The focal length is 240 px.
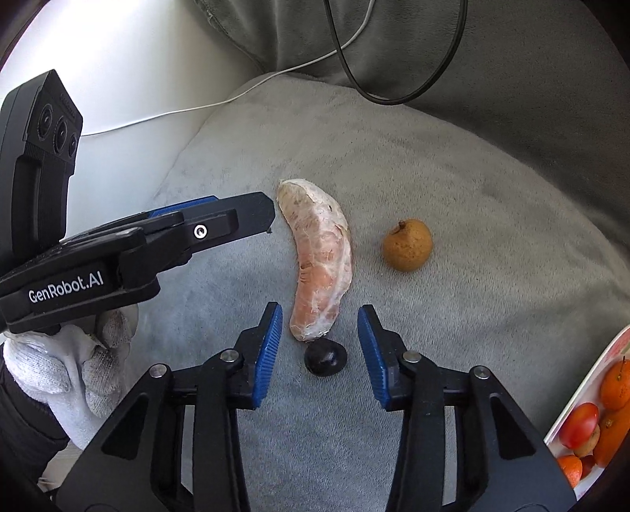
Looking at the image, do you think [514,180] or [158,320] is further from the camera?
[158,320]

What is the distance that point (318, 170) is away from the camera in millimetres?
173

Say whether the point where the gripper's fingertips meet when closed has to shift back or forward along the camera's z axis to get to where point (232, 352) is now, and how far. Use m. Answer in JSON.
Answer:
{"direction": "back", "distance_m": 0.052}

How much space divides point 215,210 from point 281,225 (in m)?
0.085

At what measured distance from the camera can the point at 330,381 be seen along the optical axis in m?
0.135

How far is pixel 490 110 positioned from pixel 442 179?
0.076 meters

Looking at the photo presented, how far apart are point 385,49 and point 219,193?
0.622 feet

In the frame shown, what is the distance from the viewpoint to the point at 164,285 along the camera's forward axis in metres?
0.203

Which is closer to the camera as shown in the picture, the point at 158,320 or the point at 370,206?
the point at 370,206

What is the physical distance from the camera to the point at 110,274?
0.048m

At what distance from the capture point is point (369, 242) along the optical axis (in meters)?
0.148

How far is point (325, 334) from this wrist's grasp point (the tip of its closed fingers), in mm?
19

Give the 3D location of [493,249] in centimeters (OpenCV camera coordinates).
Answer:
(10.7, 0.0, 11.8)

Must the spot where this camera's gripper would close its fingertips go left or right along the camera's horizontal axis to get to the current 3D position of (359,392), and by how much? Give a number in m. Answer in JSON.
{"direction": "right", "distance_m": 0.025}

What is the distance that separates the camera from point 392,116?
16.2 centimetres

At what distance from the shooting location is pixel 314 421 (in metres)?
0.129

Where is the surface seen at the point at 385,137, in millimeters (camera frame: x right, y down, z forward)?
(51, -82, 160)

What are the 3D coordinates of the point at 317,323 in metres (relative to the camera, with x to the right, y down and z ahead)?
(0.001, 0.042, 0.134)

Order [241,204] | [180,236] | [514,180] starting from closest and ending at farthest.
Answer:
[180,236] < [241,204] < [514,180]

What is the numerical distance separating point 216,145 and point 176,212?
0.626 ft

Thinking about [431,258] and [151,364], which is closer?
[431,258]

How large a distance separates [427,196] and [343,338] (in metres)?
0.103

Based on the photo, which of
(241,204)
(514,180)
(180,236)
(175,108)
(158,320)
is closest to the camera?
(180,236)

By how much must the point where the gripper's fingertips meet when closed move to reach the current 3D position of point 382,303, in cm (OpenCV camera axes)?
(3.8, -0.4, 0.8)

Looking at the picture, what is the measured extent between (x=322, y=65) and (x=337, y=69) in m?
0.018

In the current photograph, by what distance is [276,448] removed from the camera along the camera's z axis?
129mm

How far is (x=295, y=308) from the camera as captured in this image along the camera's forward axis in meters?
0.147
